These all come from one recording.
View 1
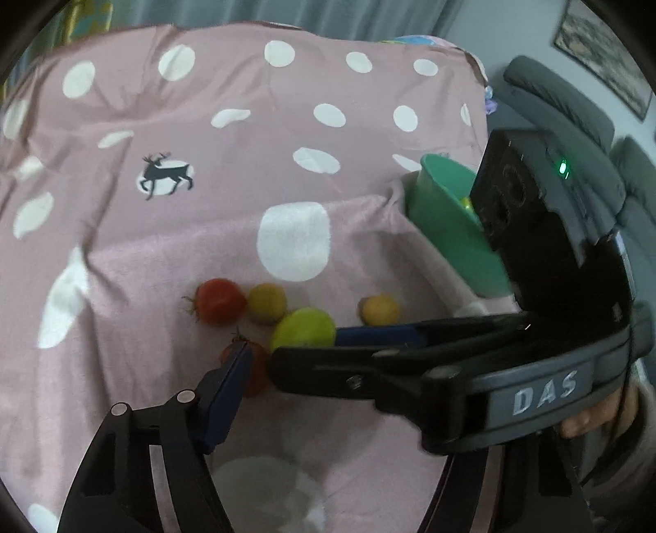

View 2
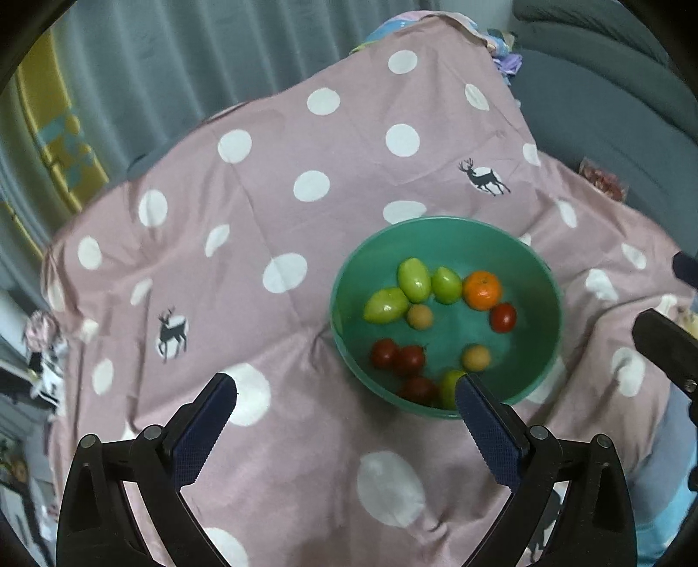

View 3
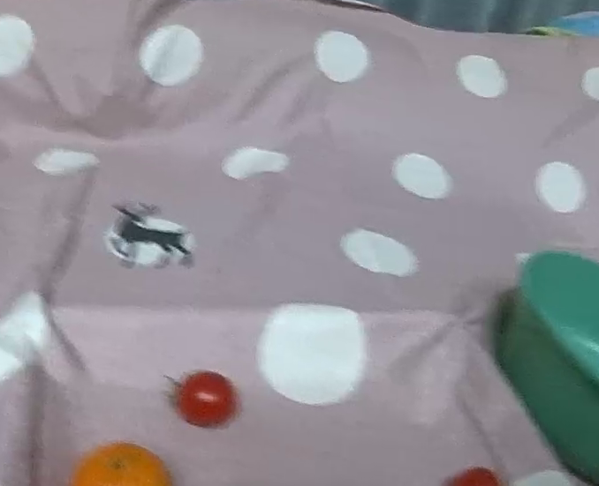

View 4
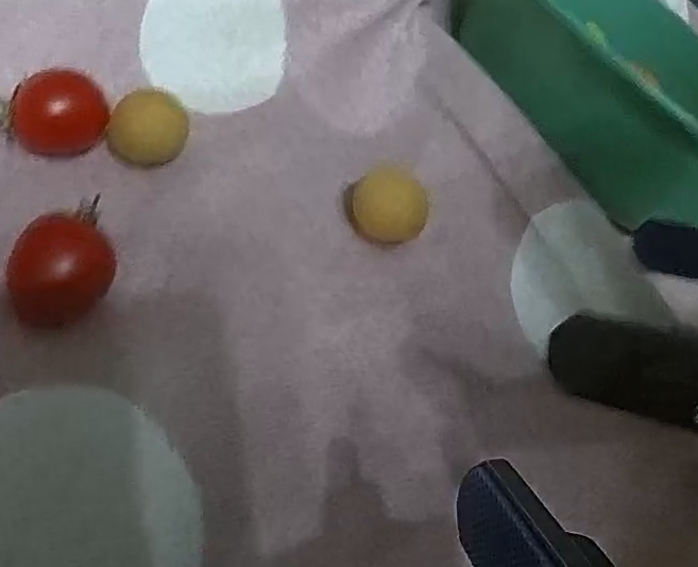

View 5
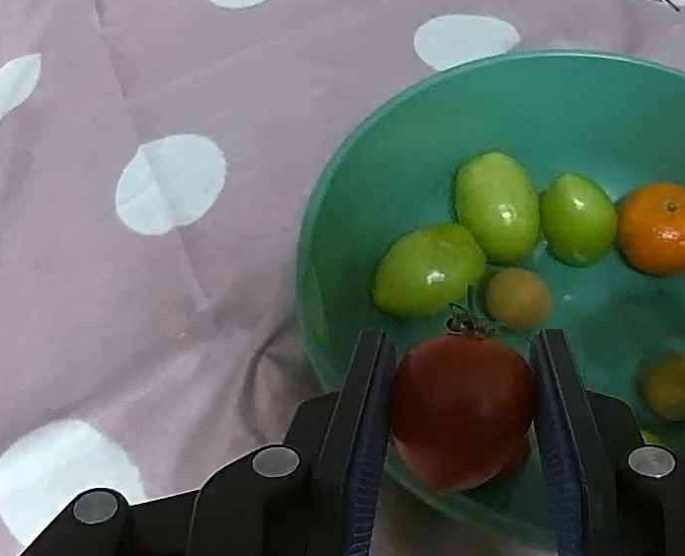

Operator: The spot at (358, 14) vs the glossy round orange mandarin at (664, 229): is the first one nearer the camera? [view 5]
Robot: No.
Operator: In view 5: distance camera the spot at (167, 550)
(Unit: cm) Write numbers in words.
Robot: Seven centimetres.
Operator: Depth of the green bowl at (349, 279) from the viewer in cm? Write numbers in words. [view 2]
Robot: Twenty-five centimetres.
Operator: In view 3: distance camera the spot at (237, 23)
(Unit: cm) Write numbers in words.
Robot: Sixty-one centimetres.
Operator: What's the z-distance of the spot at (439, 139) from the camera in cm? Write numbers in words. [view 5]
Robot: Twenty-five centimetres.
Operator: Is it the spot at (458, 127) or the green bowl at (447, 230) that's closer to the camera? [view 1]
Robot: The green bowl at (447, 230).
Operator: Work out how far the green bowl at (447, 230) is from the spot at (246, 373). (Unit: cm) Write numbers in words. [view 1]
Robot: Twenty centimetres.
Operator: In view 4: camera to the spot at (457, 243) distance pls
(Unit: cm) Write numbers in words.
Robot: Twenty-five centimetres.
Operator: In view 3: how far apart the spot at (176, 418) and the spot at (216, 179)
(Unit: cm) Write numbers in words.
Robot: Thirty-two centimetres.
